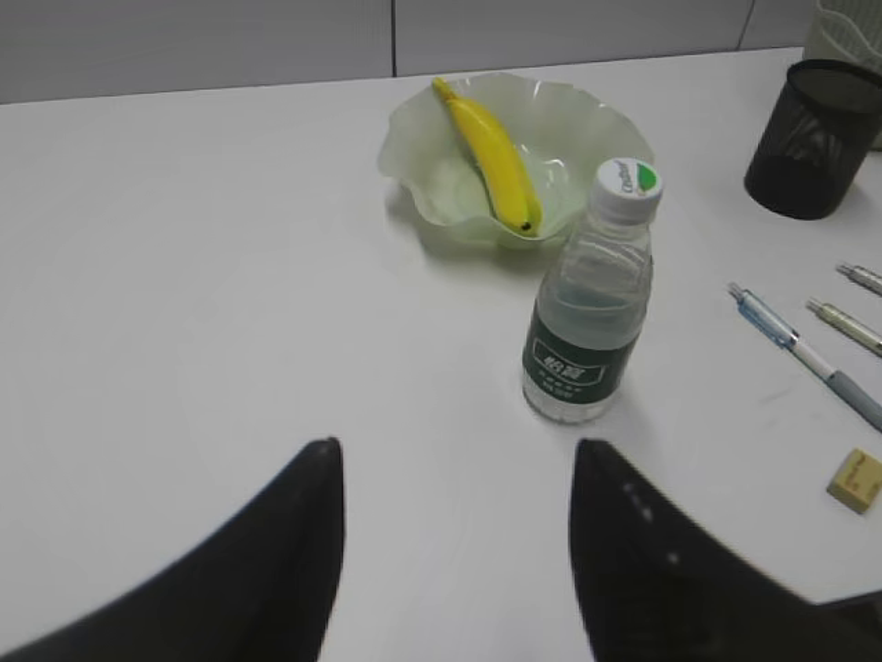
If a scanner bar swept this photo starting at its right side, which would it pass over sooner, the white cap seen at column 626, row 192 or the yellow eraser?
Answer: the yellow eraser
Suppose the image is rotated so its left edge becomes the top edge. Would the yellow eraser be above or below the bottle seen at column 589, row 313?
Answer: below
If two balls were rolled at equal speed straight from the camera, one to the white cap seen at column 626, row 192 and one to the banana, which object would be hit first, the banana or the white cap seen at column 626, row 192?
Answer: the white cap
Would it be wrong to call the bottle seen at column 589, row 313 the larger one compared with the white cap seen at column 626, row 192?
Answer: no
